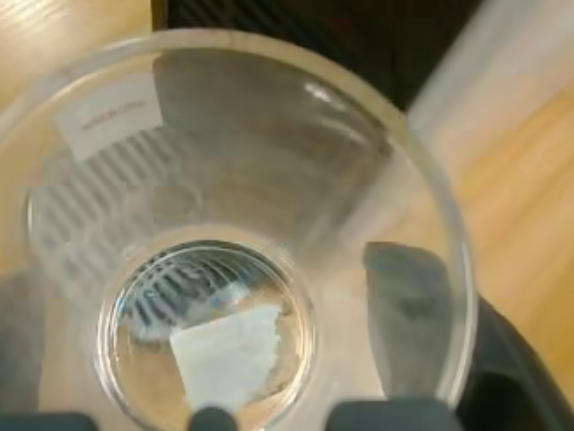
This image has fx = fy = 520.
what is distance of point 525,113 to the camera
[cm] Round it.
It's about 29 centimetres away.
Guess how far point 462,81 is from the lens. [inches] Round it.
It's roughly 4 inches from the lens.
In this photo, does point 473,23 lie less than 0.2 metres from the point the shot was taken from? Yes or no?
Yes.
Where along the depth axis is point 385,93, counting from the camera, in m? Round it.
Close to 0.12 metres.
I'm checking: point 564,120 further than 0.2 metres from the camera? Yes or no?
Yes.
